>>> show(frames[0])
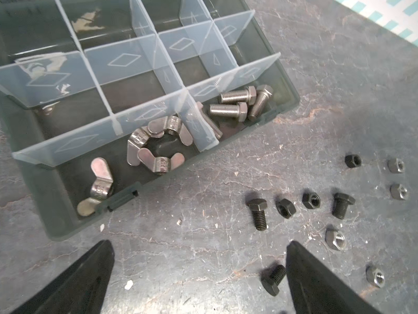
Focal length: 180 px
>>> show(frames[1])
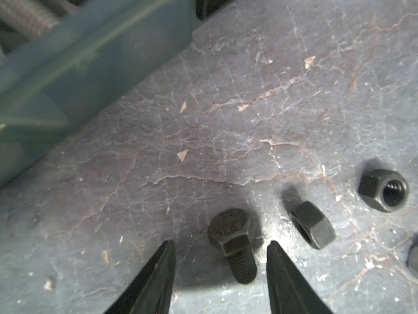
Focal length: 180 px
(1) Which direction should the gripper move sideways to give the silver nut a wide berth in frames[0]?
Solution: left
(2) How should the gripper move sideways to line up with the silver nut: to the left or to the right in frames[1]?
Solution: right
